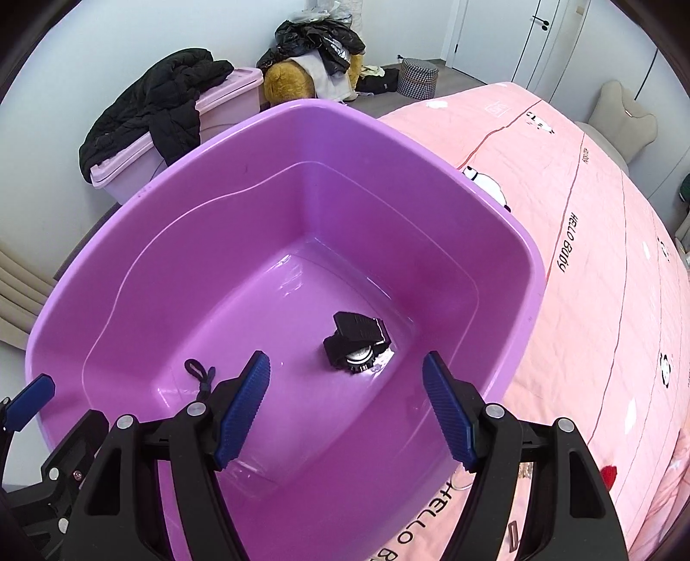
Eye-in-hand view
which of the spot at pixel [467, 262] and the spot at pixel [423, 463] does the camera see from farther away the spot at pixel [467, 262]
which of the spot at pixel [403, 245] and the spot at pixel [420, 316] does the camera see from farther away the spot at pixel [420, 316]
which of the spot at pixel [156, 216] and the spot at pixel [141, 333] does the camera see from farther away the spot at pixel [141, 333]
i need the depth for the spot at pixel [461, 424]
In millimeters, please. 72 millimeters
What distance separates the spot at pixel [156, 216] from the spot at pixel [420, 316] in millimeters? 281 millimeters
